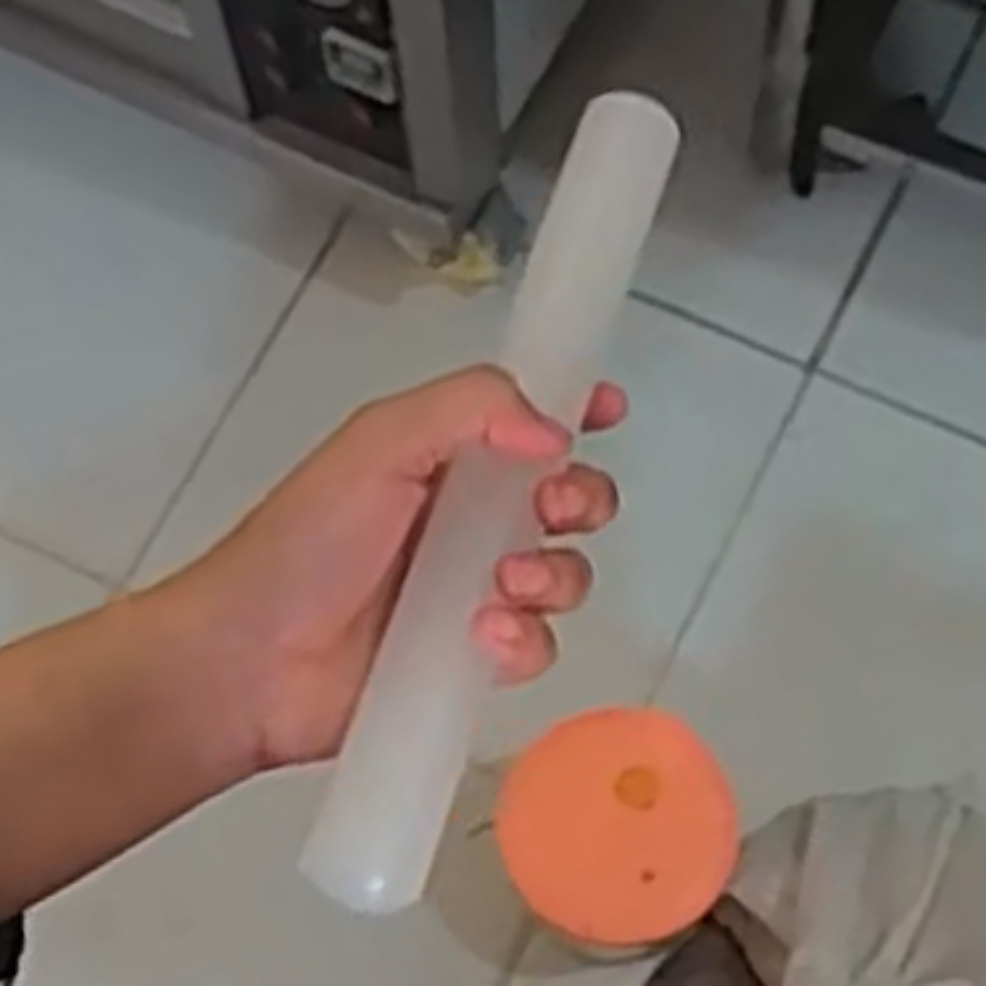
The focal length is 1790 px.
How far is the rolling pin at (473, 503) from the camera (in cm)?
42.5
